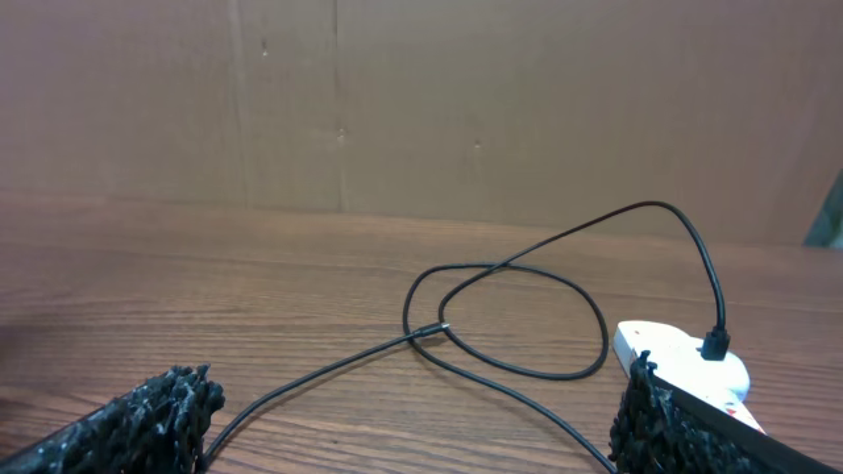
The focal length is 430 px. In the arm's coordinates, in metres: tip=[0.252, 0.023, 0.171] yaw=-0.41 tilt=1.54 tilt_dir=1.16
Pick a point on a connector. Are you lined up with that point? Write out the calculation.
Connector: at (715, 342)
Spot straight below the gripper: below the picture
Offset right in the picture ≈ 0.202 m
Offset up in the picture ≈ 0.154 m
Picture right, in the arm's axes = (cos(yaw), sin(yaw)) = (cos(-0.41), sin(-0.41)) = (0.917, -0.399)
Picture up, in the arm's axes = (-sin(yaw), cos(yaw)) = (0.399, 0.917)
Move = offset right · picture right + offset up · picture up = 0.202 · (0.917, -0.399) + 0.154 · (0.399, 0.917) = (0.247, 0.061) m
Goal = tip + move = (0.252, 0.023) + (0.247, 0.061) = (0.499, 0.084) m
Distance to move = √(0.247² + 0.061²) = 0.254 m
Lined up (within 0.02 m)? 0.254 ≥ 0.02, so no
